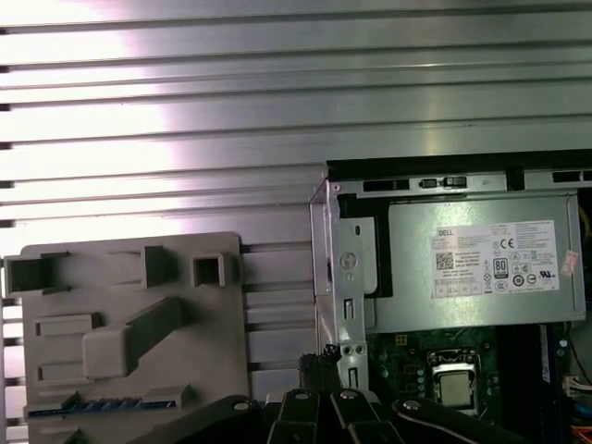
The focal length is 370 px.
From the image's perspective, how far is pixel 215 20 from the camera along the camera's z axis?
380 millimetres

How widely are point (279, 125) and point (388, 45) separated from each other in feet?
0.471

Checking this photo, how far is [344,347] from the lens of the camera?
202 millimetres

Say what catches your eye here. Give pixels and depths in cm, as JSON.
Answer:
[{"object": "tray", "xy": [55, 371], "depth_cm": 35.0}]

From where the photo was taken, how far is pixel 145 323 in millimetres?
276

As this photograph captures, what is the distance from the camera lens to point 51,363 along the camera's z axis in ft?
1.170

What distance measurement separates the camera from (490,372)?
1.172ft

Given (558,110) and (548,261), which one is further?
(558,110)

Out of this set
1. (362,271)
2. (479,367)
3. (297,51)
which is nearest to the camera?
(362,271)

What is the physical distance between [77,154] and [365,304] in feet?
1.085

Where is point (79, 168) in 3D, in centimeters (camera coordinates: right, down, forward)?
(-22.1, -6.0, 37.2)

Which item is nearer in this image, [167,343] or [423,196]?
[423,196]

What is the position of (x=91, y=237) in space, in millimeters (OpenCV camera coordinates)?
(-207, 10, 370)

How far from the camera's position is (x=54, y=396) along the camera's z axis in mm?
354

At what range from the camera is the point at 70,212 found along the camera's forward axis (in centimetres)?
37.1

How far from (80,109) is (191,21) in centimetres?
14.8

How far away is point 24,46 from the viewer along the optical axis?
377 mm

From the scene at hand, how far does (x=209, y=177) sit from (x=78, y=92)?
0.163 meters
